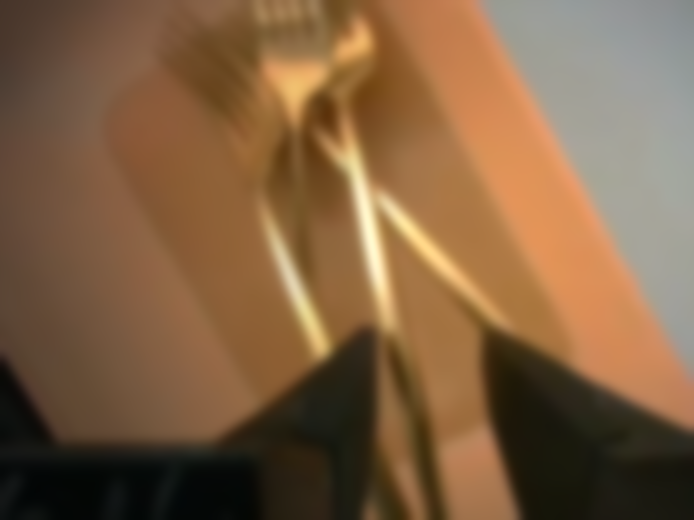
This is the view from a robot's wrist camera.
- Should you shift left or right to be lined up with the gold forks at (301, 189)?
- Left.
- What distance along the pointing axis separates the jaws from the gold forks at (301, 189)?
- 0.048 m.
